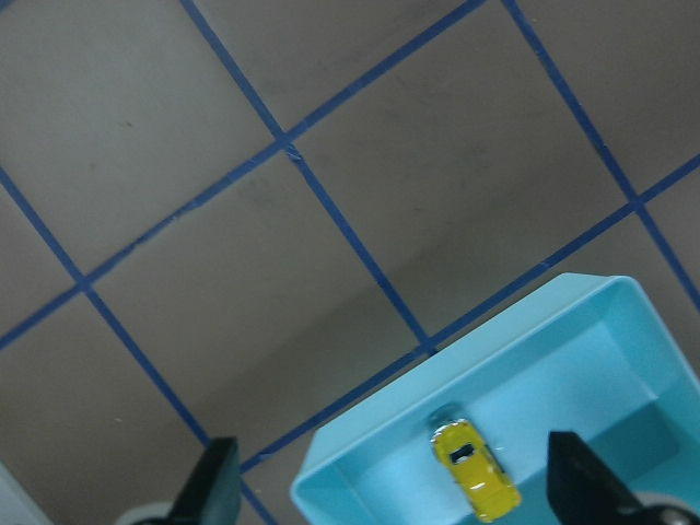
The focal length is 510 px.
Taking depth into account, the point at (117, 439) and the point at (510, 246) are 438 mm apart.
The point at (631, 329) appears at a camera distance of 443 mm.
The Euclidean distance from the point at (310, 81) to the point at (631, 329) measures 365 mm.
distance from the point at (448, 74) to the point at (293, 144) is roughly 158 mm
Relative to the camera, the point at (117, 439) sits at a depth of 514 mm.
The point at (510, 246) has a depth from the camera of 485 mm.
